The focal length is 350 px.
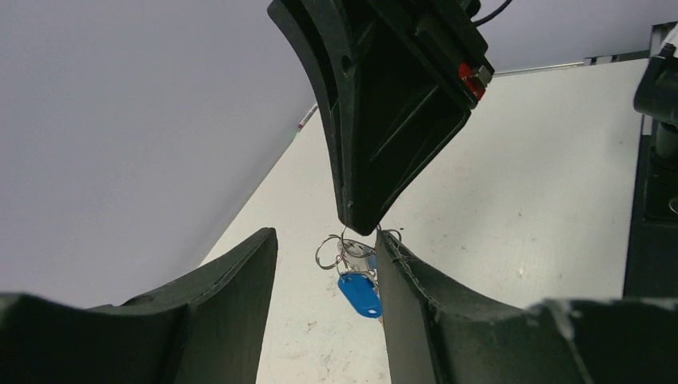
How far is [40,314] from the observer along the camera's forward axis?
3.6 centimetres

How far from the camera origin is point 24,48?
0.526 metres

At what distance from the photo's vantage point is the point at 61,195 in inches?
23.02

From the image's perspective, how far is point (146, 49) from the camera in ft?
2.161

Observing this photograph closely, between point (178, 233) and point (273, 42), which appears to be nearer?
point (178, 233)

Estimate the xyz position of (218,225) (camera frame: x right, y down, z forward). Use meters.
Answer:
(-0.284, 0.069, 0.828)

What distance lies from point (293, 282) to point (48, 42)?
0.552 m

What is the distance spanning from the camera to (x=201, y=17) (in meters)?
0.733

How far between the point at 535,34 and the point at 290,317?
69.7 centimetres

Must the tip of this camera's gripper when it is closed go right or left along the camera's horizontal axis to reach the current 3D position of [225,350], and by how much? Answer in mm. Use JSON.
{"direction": "left", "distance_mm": 22}

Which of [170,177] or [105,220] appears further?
[170,177]

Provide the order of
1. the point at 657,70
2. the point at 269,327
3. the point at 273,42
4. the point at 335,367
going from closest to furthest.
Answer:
the point at 657,70 → the point at 335,367 → the point at 269,327 → the point at 273,42

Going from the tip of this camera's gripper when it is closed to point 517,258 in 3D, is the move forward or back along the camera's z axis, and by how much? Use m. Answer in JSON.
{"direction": "forward", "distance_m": 0.289}

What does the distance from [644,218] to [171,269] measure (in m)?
0.811

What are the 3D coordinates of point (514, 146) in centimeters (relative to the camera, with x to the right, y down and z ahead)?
(29.0, -8.2, 56.2)

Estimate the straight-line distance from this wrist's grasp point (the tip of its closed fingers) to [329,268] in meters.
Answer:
0.435

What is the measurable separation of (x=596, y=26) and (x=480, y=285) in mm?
532

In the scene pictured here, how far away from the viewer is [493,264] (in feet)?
1.471

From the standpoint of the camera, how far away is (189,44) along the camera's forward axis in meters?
0.722

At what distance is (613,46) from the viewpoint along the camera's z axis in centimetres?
62.1

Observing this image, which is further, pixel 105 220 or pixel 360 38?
pixel 105 220

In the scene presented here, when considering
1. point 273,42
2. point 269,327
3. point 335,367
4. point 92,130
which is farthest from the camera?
point 273,42

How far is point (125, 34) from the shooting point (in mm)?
627

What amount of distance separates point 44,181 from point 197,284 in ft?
2.161

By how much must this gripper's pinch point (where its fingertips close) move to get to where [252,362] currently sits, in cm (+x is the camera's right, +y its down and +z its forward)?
(-2.2, 3.6, -4.1)

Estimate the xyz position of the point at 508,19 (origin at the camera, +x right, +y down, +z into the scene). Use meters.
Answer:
(0.337, -0.347, 0.672)

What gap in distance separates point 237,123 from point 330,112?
715 millimetres
